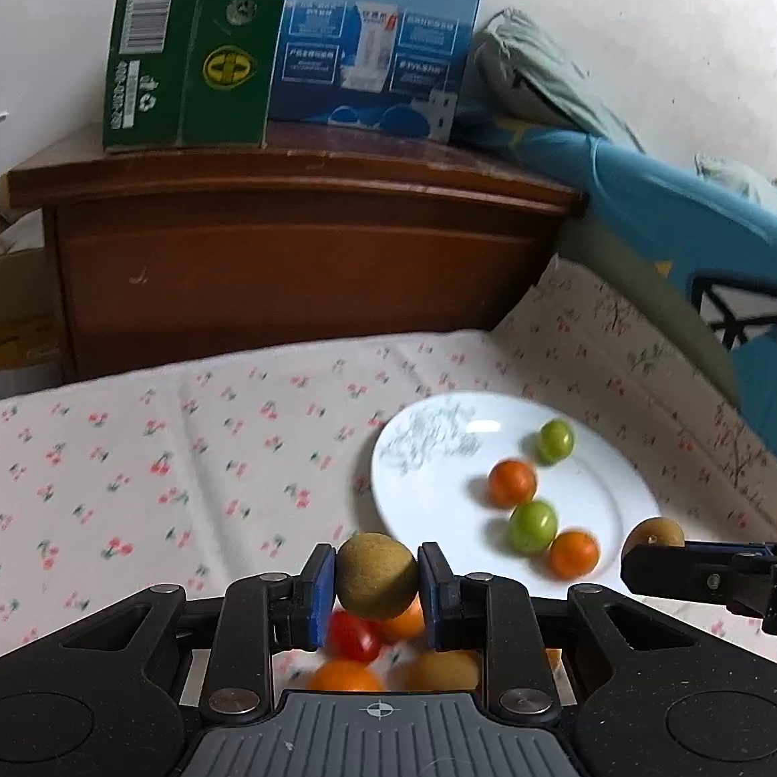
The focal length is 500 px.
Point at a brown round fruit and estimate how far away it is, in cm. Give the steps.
Pixel: (374, 566)
Edges: (376, 533), (376, 619)
Apparent size = 619 − 533 = 86 px
Physical size ≈ 2.5 cm
Depth = focal length × physical size / apparent size = 500 × 2.5 / 86 = 14.5 cm
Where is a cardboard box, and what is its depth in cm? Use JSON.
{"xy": [192, 41], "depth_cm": 22.8}
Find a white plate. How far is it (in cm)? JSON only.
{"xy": [437, 451], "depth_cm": 33.9}
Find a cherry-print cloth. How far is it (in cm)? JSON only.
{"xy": [29, 512], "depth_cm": 23.9}
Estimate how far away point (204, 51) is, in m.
0.236
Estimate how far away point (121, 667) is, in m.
0.065
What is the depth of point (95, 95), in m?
0.505
